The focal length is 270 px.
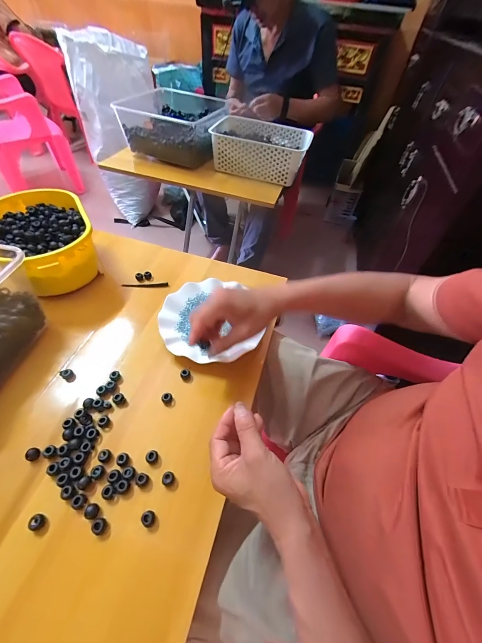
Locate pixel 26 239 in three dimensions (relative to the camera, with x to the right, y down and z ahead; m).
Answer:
(-0.400, -0.152, 0.500)

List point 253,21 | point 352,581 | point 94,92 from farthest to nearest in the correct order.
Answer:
point 94,92, point 253,21, point 352,581

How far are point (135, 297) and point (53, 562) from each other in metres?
0.45

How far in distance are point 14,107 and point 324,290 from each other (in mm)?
1960

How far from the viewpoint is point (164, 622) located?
0.27 meters

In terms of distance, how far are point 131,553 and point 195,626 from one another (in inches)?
3.98

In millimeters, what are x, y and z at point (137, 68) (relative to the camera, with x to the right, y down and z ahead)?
(-459, -1126, 1192)

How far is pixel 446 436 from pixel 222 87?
6.370 feet

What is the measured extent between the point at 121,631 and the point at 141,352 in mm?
320

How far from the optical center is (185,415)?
0.40 m

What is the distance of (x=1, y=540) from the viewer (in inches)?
11.39

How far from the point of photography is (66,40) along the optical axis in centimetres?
109.9

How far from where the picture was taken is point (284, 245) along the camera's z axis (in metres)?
1.57

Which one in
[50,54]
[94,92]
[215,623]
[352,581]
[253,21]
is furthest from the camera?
[50,54]

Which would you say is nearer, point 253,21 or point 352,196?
point 253,21

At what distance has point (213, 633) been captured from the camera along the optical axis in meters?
0.29

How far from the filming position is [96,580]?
0.28 m

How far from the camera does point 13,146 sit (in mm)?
1422

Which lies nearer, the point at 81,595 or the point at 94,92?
the point at 81,595

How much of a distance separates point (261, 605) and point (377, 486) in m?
0.18

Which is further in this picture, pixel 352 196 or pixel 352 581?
pixel 352 196

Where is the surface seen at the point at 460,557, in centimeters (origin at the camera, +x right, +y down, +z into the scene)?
(16.7, 17.9, 20.4)

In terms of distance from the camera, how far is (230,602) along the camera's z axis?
0.29 metres
